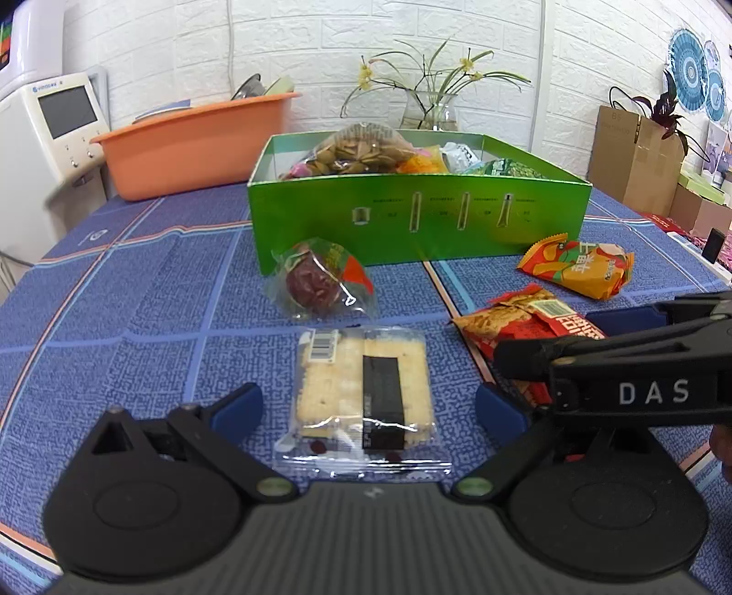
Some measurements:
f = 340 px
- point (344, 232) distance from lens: 22 cm
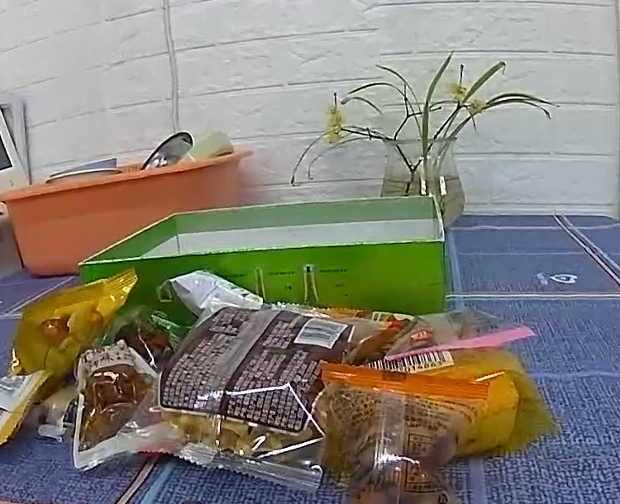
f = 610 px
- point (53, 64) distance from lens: 95 cm
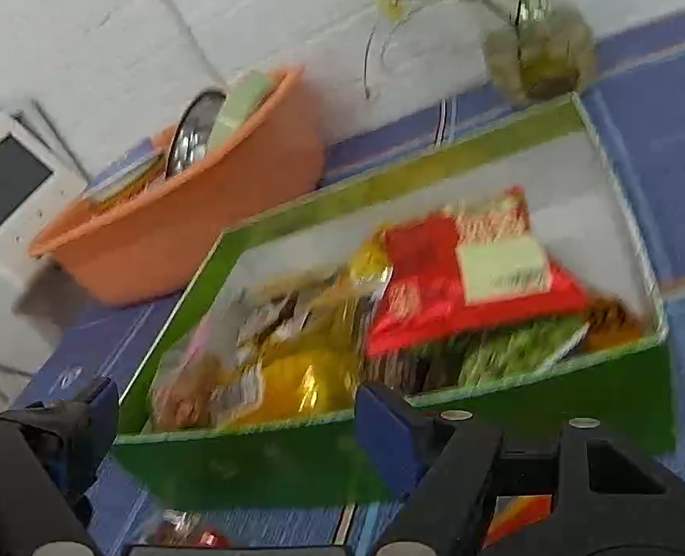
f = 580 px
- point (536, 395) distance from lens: 19 cm
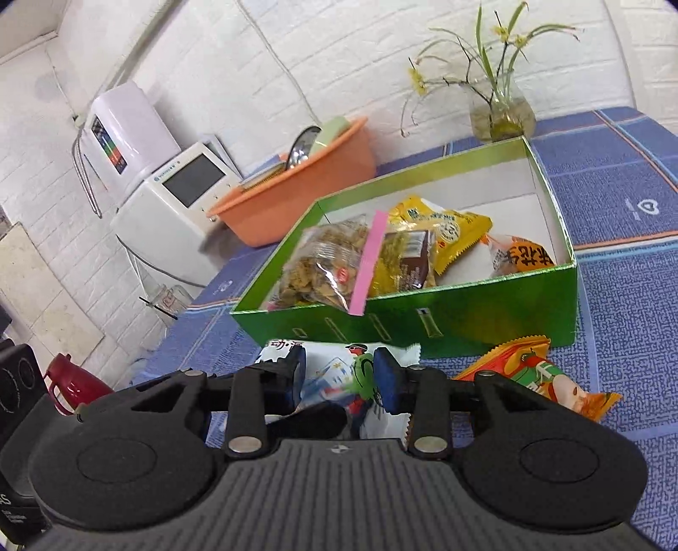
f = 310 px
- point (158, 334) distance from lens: 101 cm
